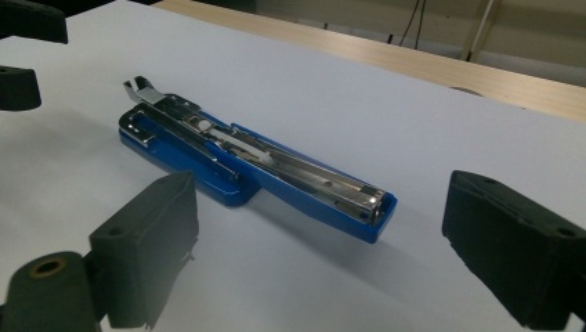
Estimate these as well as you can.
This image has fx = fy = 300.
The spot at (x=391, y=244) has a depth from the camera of 16.4 centimeters.
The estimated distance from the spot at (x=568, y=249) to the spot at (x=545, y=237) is 0.4 centimeters.
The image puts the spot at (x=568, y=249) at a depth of 6.1 centimeters.
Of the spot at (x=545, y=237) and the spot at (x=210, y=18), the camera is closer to the spot at (x=545, y=237).
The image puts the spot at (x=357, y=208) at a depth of 13.7 centimeters.
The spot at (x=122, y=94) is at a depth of 28.8 centimeters.
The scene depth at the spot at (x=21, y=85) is 15.2 centimeters.
